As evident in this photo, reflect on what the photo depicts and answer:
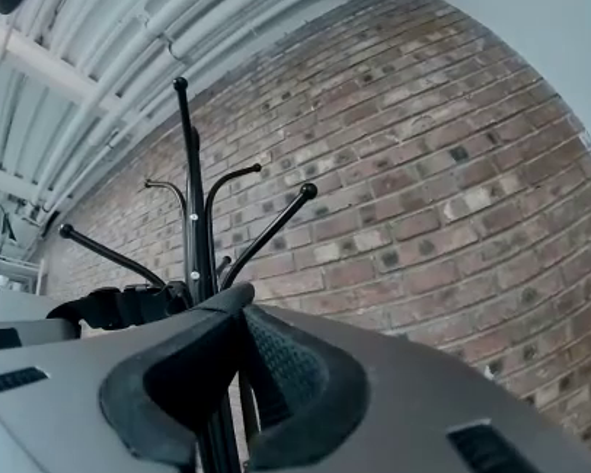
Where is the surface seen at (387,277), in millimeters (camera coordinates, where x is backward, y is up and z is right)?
(-502, -93, 207)

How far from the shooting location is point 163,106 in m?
0.981

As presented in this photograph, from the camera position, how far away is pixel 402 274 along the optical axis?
492mm

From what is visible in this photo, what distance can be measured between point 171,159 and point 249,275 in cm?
76.4

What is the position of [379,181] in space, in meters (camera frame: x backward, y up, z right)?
(-0.549, 0.133, 0.215)

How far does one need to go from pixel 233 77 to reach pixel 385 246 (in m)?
1.034

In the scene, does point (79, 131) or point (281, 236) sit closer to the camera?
point (281, 236)

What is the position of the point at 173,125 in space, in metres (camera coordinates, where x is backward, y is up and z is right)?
(-1.018, 0.631, -0.684)

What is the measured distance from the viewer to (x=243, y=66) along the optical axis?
34.97 inches

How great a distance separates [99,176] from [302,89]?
5.892ft

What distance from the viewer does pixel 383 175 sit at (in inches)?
21.56

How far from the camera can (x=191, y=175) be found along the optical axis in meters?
0.329

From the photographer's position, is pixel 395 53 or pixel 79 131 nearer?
pixel 395 53

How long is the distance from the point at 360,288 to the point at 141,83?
132.3cm

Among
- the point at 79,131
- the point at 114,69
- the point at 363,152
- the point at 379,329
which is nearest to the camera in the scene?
the point at 379,329

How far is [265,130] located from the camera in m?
0.727

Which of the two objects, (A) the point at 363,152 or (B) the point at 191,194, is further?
(A) the point at 363,152

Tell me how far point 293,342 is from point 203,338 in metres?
0.032

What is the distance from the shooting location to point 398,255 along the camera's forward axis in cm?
50.3

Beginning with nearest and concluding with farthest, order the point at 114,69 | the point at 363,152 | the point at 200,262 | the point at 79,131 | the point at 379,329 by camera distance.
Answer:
the point at 200,262
the point at 379,329
the point at 363,152
the point at 114,69
the point at 79,131

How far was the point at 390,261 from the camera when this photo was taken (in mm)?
506

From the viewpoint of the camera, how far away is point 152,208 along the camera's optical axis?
900 millimetres

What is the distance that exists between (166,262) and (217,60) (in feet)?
3.536
